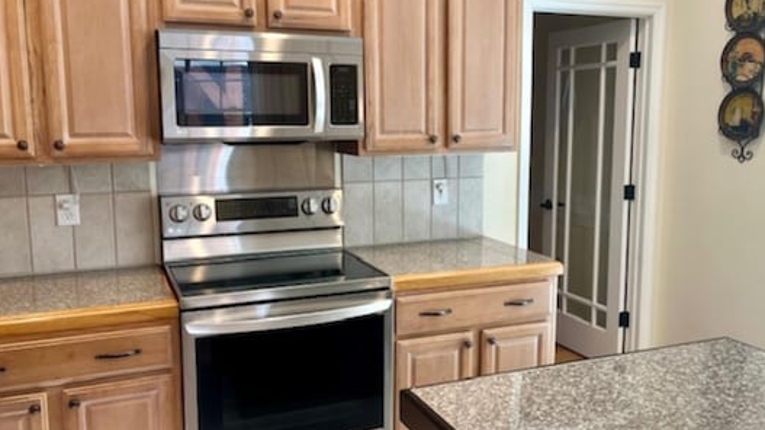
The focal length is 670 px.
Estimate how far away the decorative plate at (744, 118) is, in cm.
322.9
